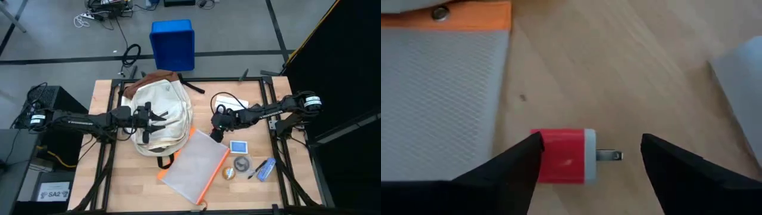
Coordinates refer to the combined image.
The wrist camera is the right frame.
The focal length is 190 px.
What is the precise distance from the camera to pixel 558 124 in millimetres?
147

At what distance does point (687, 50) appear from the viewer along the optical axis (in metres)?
0.158

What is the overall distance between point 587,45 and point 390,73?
154 millimetres

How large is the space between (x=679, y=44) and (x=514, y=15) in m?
0.139

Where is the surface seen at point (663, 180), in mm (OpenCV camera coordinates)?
(39, 31, 83)

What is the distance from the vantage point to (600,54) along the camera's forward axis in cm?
15.6

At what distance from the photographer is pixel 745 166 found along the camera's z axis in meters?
0.144

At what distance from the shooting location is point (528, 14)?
160mm

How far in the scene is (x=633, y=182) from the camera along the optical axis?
141mm

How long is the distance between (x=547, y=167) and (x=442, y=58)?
0.386 ft

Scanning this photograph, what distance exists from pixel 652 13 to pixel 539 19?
3.79 inches

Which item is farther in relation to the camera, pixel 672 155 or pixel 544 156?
pixel 544 156

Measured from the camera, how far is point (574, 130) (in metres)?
0.117

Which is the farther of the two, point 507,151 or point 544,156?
point 544,156

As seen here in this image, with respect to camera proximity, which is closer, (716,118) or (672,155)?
(672,155)

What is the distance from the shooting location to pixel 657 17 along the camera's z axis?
0.163m

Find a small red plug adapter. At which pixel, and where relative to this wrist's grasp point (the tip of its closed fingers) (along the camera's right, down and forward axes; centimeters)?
(562, 156), offset (-1.6, 0.9, 0.2)

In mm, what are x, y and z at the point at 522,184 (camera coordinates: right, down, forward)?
(-20, 30, 75)
